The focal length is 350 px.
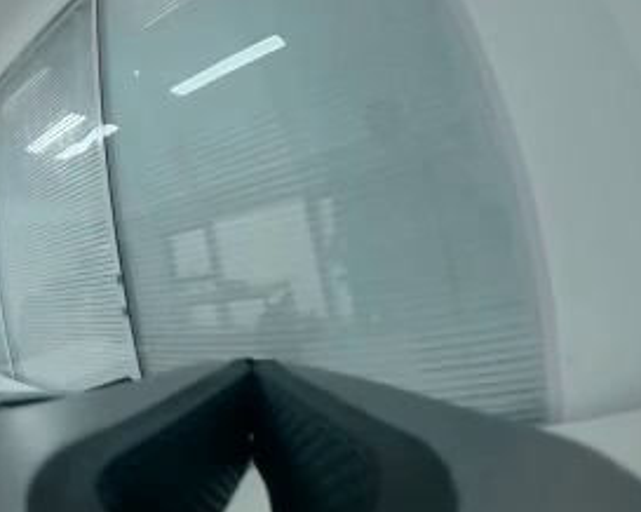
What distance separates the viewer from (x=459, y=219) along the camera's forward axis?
66.4 centimetres

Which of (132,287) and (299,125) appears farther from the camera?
(132,287)

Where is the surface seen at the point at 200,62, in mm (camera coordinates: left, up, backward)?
(305, 502, -794)

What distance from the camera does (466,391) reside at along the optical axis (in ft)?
2.314

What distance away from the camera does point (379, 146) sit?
27.17 inches

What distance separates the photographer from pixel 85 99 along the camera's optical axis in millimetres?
961

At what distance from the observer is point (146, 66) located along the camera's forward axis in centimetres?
85.6

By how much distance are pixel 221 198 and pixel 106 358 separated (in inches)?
27.75

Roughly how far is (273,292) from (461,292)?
39.6 cm

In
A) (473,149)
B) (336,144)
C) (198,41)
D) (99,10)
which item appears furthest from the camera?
(99,10)

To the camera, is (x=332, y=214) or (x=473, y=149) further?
(x=332, y=214)

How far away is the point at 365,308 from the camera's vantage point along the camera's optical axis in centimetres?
75.1

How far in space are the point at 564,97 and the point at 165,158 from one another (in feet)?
3.048

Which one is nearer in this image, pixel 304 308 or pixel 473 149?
pixel 473 149

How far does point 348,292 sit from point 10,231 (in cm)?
152.6

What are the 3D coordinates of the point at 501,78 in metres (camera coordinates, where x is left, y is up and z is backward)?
(-0.352, 0.314, -0.592)

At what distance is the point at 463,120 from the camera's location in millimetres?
630

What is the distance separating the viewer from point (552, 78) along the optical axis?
0.560 metres

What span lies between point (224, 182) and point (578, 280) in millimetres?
768

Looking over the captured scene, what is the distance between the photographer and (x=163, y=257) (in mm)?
915

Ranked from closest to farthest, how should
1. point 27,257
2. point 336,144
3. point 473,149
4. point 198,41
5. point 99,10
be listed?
point 473,149 < point 336,144 < point 198,41 < point 99,10 < point 27,257

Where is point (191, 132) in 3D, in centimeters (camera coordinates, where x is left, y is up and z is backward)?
(33.1, 31.4, -83.2)

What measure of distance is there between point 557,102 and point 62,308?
1.570m
